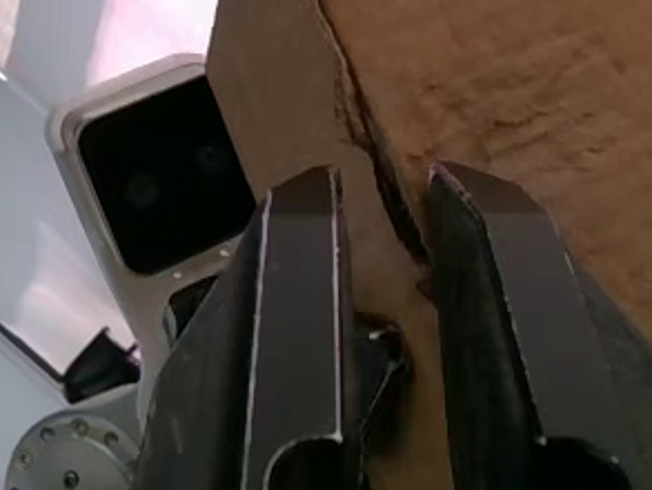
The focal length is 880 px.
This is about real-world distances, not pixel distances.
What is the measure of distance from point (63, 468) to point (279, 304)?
219 mm

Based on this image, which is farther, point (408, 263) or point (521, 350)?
point (408, 263)

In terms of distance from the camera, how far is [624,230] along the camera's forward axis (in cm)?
10.8

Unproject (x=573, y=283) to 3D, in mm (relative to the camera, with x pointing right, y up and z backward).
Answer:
(21, -3, -74)

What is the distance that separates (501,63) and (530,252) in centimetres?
4.2

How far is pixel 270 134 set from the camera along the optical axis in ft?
0.486

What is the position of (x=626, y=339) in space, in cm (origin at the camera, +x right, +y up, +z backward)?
(2.4, -0.7, -7.0)

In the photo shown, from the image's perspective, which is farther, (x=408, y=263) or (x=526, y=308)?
(x=408, y=263)

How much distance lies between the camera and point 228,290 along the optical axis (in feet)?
0.248

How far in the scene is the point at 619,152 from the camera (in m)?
0.111

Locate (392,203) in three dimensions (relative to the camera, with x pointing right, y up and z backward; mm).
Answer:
(8, 5, -107)

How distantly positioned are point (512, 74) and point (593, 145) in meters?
0.014

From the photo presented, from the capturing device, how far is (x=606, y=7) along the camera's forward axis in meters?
0.116

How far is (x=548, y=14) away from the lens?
0.114 meters

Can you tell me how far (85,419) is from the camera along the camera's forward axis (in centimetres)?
27.5

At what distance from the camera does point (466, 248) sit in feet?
0.269

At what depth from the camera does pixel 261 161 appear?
16.8 centimetres

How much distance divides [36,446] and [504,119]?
0.694ft

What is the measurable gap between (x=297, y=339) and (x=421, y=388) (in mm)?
50

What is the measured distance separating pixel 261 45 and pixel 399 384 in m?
0.053
